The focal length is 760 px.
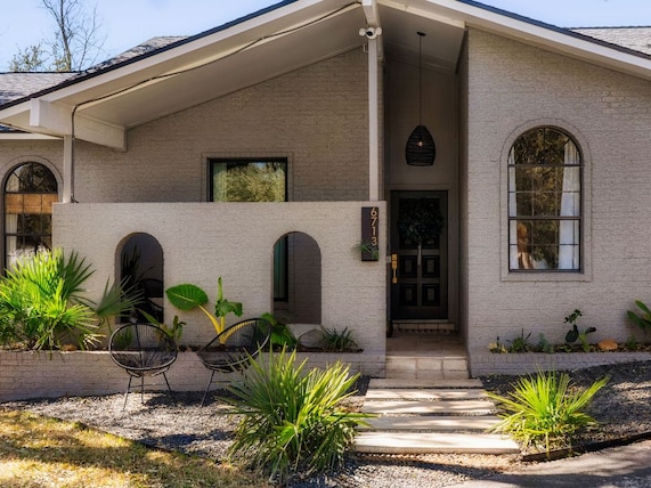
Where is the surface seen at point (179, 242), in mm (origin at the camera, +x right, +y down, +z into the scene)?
(-2001, -23, 10475)

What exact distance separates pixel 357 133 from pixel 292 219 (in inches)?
114

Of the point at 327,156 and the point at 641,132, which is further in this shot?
the point at 327,156

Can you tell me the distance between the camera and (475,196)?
10.5m

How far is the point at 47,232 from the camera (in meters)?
13.0

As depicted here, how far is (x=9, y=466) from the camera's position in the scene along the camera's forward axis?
695 centimetres

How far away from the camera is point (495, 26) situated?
10103 millimetres

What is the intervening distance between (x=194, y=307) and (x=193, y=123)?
3.87m

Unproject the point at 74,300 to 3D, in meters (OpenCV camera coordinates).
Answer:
(-3.41, 0.77, 10.39)

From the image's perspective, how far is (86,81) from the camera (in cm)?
1021

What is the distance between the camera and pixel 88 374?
32.5 feet

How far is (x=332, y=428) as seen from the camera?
6754mm

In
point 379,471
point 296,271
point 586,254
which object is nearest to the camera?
point 379,471

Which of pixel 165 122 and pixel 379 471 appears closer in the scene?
pixel 379 471

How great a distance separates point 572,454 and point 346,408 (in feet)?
8.07

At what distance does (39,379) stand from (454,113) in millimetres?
7920

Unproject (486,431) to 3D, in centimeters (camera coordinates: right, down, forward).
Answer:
(158, 184, 749)

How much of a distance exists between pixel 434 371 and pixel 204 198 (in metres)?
5.01

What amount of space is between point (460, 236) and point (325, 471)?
7.15 meters

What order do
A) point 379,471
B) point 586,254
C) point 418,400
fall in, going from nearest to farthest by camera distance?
point 379,471 < point 418,400 < point 586,254

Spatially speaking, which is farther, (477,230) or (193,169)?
(193,169)

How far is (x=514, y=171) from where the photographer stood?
35.0 feet

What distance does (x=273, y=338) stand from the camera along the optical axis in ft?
33.1
